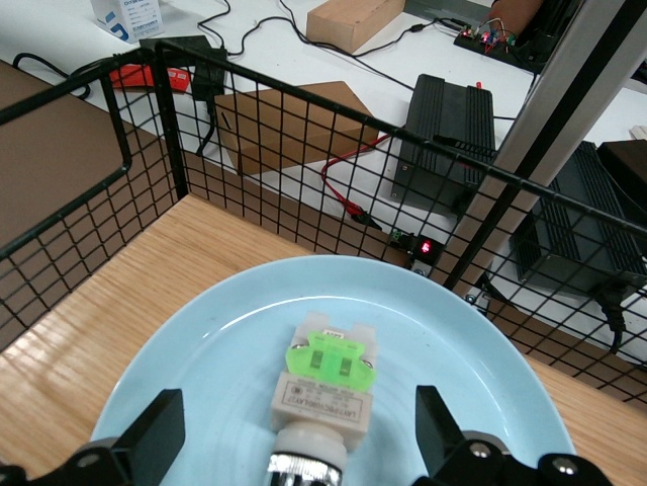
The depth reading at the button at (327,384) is 0.150 metres.
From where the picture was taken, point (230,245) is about 0.224 metres away.
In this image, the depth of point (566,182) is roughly 0.490 metres.
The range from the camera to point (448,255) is 0.358 metres.
